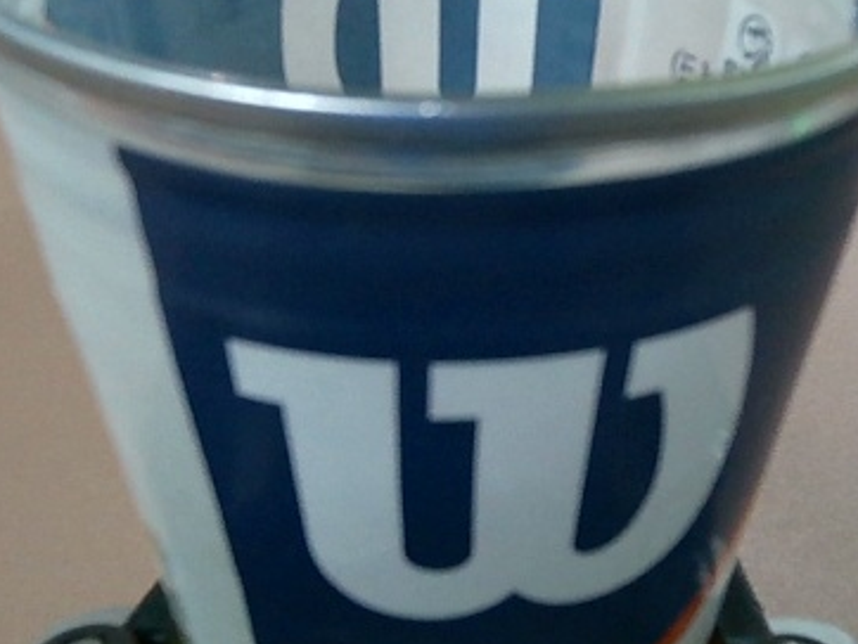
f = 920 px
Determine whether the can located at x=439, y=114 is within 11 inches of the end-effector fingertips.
Yes

